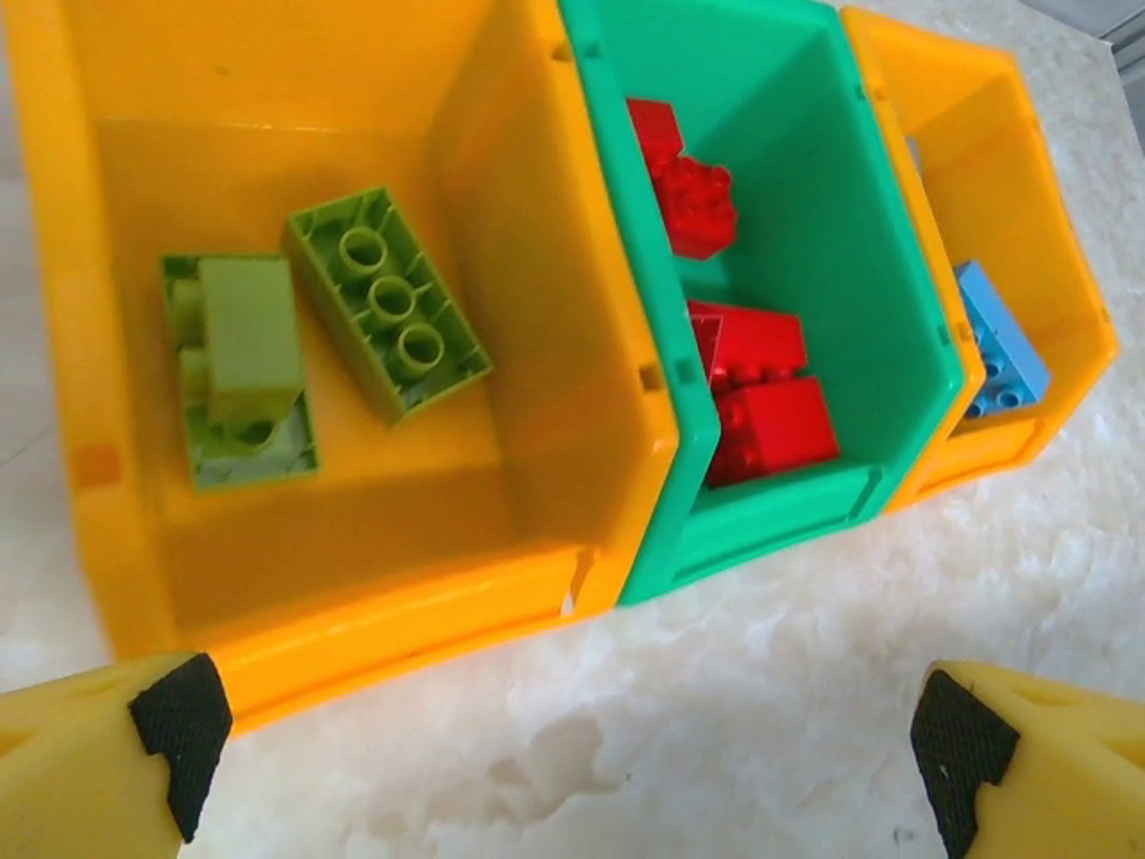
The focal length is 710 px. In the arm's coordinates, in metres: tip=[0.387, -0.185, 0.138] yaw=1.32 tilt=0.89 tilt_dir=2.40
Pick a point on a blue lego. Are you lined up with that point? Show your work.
Blue lego: at (1015, 367)
Going straight down, the gripper lands at: (376, 673)
Offset right in the picture ≈ 0.241 m
Offset up in the picture ≈ 0.115 m
Picture right, in the arm's axes = (cos(yaw), sin(yaw)) = (cos(1.32), sin(1.32)) = (0.248, 0.969)
Picture up, in the arm's axes = (-sin(yaw), cos(yaw)) = (-0.969, 0.248)
Move = offset right · picture right + offset up · picture up = 0.241 · (0.248, 0.969) + 0.115 · (-0.969, 0.248) = (-0.052, 0.262) m
Target = tip + move = (0.387, -0.185) + (-0.052, 0.262) = (0.335, 0.077) m
Length of the move = √((-0.052)² + 0.262²) = 0.267 m
Lined up (within 0.02 m)? 0.267 ≥ 0.02, so no
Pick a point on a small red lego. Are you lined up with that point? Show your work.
Small red lego: at (748, 348)
Going straight down, the gripper lands at: (376, 673)
Offset right in the picture ≈ 0.121 m
Offset up in the picture ≈ 0.108 m
Picture right, in the arm's axes = (cos(yaw), sin(yaw)) = (cos(1.32), sin(1.32)) = (0.248, 0.969)
Picture up, in the arm's axes = (-sin(yaw), cos(yaw)) = (-0.969, 0.248)
Move = offset right · picture right + offset up · picture up = 0.121 · (0.248, 0.969) + 0.108 · (-0.969, 0.248) = (-0.075, 0.144) m
Target = tip + move = (0.387, -0.185) + (-0.075, 0.144) = (0.312, -0.041) m
Length of the move = √((-0.075)² + 0.144²) = 0.162 m
Lined up (within 0.02 m)? 0.162 ≥ 0.02, so no
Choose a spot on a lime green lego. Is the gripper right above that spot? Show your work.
Lime green lego: at (403, 335)
Going straight down, the gripper lands at: (376, 673)
Offset right in the picture ≈ 0.002 m
Offset up in the picture ≈ 0.091 m
Picture right, in the arm's axes = (cos(yaw), sin(yaw)) = (cos(1.32), sin(1.32)) = (0.248, 0.969)
Picture up, in the arm's axes = (-sin(yaw), cos(yaw)) = (-0.969, 0.248)
Move = offset right · picture right + offset up · picture up = 0.002 · (0.248, 0.969) + 0.091 · (-0.969, 0.248) = (-0.088, 0.025) m
Target = tip + move = (0.387, -0.185) + (-0.088, 0.025) = (0.299, -0.160) m
Length of the move = √((-0.088)² + 0.025²) = 0.091 m
Lined up (within 0.02 m)? 0.091 ≥ 0.02, so no
